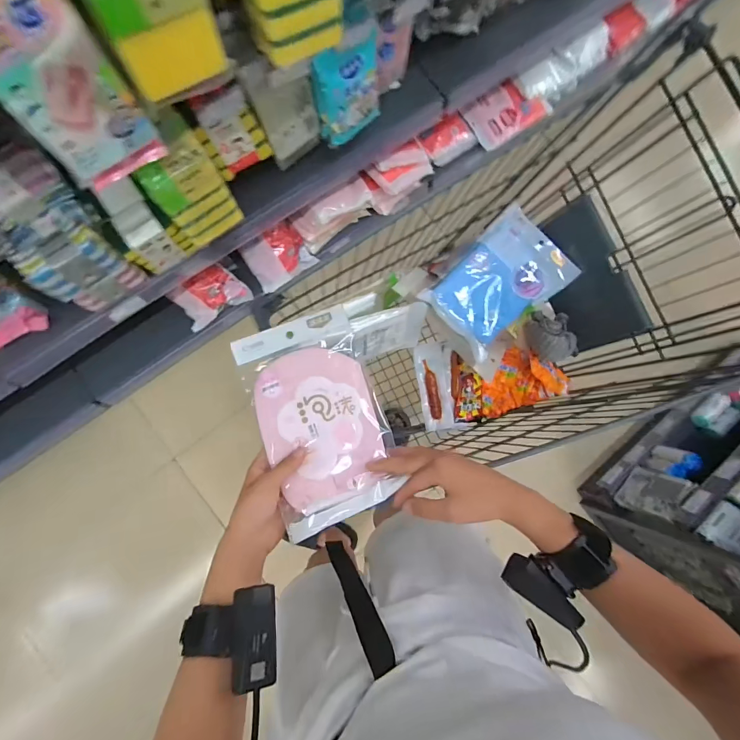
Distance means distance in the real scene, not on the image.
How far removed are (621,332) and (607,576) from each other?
1.697ft

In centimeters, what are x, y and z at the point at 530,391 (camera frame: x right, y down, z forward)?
(34.0, 4.6, 77.9)

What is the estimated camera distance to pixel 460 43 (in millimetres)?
892

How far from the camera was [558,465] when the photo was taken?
1.445m

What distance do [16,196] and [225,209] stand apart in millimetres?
328

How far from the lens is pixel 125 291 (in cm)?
76.0

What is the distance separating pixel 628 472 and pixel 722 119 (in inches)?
38.44

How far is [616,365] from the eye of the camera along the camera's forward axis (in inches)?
28.20

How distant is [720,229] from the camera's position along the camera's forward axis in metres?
0.518

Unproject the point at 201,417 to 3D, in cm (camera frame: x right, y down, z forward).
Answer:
(-57.8, 16.2, 127.2)

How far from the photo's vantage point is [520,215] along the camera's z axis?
731 millimetres

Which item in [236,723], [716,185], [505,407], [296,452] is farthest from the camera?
[505,407]

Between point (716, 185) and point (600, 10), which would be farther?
point (600, 10)

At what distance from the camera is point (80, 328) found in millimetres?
791

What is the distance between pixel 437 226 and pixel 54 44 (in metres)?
0.651

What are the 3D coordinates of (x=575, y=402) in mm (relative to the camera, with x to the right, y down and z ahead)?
(418, 66, 746)

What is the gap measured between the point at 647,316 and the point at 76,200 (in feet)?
3.464

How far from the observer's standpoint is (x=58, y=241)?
619 mm

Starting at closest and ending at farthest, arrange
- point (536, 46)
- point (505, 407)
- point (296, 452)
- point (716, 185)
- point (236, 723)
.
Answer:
point (236, 723)
point (296, 452)
point (716, 185)
point (505, 407)
point (536, 46)

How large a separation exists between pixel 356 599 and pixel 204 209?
26.71 inches

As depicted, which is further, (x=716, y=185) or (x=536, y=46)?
(x=536, y=46)

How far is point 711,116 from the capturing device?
487 mm
